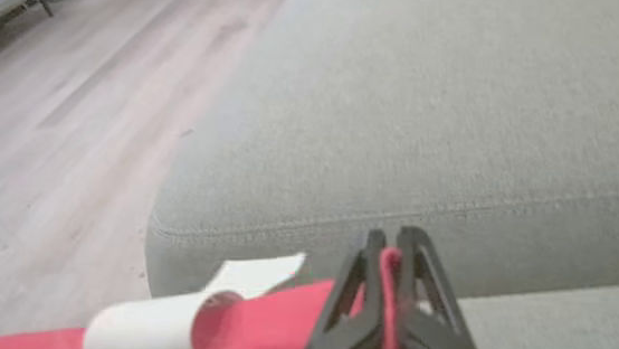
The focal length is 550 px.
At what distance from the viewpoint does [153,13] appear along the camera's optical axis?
2330mm

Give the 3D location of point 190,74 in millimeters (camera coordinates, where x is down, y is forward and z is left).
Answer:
(-289, 1676, 340)

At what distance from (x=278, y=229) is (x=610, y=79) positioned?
27.5cm

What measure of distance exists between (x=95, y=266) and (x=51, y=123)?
30.87 inches

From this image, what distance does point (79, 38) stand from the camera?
2.354 meters

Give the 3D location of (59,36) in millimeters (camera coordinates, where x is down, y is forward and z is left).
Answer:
(-574, 2475, 1033)

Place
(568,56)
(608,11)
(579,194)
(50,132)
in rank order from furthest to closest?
(50,132) → (608,11) → (568,56) → (579,194)

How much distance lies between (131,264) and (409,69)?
71.2 centimetres

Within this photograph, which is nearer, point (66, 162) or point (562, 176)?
point (562, 176)

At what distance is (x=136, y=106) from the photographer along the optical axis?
159.3 centimetres

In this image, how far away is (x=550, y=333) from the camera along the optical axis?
0.776 feet

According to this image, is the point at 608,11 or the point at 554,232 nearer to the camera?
the point at 554,232

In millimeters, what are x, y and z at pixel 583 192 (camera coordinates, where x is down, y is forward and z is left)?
(12, 341, -180)

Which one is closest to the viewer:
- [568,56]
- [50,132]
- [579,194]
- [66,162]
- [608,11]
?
[579,194]

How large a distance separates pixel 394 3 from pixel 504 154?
0.967ft

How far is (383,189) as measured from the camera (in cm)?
39.8

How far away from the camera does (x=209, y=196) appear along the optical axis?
1.514 ft

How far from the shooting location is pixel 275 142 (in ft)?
1.546

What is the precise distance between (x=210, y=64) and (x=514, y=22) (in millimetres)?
1315

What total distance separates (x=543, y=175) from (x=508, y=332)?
146 mm

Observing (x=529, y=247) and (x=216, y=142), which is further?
(x=216, y=142)

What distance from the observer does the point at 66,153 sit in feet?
4.861

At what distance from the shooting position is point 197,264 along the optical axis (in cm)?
44.7
